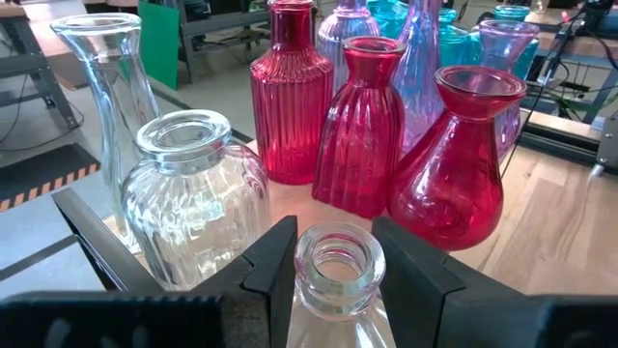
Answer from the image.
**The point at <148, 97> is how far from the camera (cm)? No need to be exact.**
16 centimeters

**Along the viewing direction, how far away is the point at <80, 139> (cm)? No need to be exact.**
228 centimeters

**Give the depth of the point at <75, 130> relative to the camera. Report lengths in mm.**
2390 millimeters

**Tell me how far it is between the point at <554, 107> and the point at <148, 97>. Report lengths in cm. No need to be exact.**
260 centimeters

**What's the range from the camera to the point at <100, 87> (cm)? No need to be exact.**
15 centimeters

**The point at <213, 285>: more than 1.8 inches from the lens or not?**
yes

